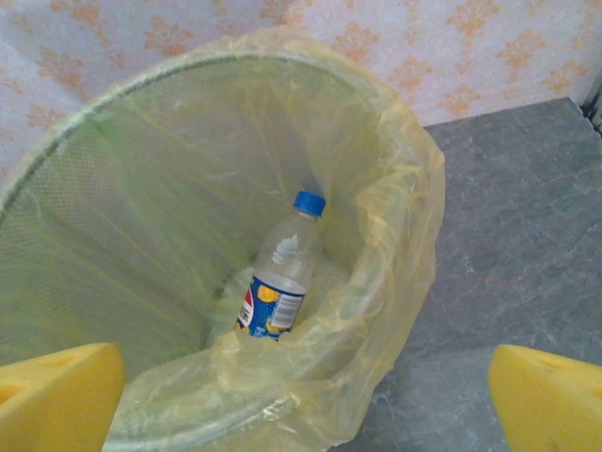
closer one (the crinkled yellowish liner at (404,217), the point at (483,313)): the crinkled yellowish liner at (404,217)
distance camera to the point at (55,141): 26.6 centimeters
nearest to cam (the point at (68,65)|the point at (483,135)): the point at (68,65)
the point at (66,177) depth value: 27.4 centimeters
